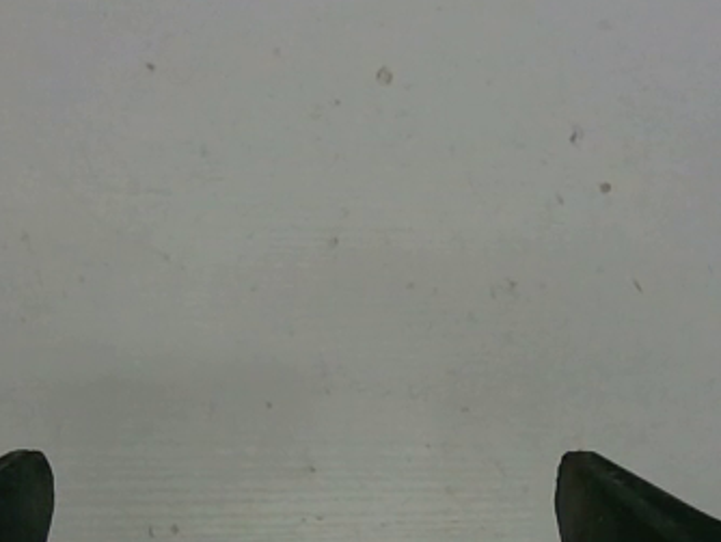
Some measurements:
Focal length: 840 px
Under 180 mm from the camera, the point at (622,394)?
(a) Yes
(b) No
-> b
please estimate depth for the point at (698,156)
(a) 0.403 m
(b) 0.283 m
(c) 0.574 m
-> a
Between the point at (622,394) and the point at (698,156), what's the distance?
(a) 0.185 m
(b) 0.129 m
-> b
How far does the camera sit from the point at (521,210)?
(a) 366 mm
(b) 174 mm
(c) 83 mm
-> a
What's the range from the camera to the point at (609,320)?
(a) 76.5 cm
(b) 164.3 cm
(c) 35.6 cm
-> c
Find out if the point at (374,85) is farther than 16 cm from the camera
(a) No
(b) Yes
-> b
